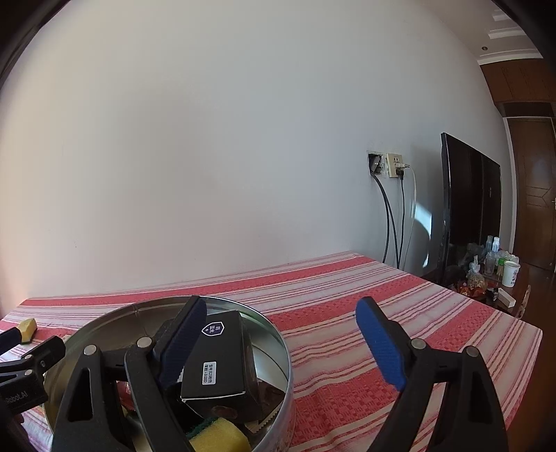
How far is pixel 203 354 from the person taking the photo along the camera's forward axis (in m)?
0.141

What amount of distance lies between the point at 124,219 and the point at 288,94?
542 millimetres

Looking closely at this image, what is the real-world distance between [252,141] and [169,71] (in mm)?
319

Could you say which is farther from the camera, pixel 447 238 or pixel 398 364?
pixel 447 238

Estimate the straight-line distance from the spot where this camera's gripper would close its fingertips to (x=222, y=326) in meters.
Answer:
0.074

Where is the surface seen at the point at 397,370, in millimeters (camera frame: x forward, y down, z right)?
(58, 47, 42)

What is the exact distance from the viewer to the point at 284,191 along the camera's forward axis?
21.28 inches

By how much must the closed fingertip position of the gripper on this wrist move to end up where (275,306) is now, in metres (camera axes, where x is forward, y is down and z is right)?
(0.230, 0.078, -0.009)

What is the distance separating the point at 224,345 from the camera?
149 mm

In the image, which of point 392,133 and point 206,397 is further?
point 392,133

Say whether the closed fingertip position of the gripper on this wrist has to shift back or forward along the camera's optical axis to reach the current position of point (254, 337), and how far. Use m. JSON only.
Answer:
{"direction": "forward", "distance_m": 0.079}

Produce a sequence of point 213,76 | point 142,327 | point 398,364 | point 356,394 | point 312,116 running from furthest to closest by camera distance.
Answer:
point 312,116 → point 213,76 → point 142,327 → point 356,394 → point 398,364

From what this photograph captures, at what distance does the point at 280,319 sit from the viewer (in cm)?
31.9

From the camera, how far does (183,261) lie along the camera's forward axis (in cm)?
49.3

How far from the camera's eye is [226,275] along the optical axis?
1.727 ft

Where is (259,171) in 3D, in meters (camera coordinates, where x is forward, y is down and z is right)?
(0.512, -0.171, -0.051)

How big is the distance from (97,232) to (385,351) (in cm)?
61.6

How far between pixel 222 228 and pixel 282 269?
180mm

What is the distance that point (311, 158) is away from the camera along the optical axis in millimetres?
547

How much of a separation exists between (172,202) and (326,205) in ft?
1.337

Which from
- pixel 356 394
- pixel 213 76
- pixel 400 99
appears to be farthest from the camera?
pixel 400 99

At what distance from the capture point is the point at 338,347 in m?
0.236

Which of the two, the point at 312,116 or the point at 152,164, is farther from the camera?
the point at 312,116

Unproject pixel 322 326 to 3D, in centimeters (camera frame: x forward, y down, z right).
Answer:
(28.8, 12.4, 6.2)

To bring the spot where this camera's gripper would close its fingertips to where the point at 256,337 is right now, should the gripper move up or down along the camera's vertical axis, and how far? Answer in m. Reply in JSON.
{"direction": "down", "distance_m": 0.064}

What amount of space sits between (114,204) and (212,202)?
0.851ft

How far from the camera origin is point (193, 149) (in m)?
0.451
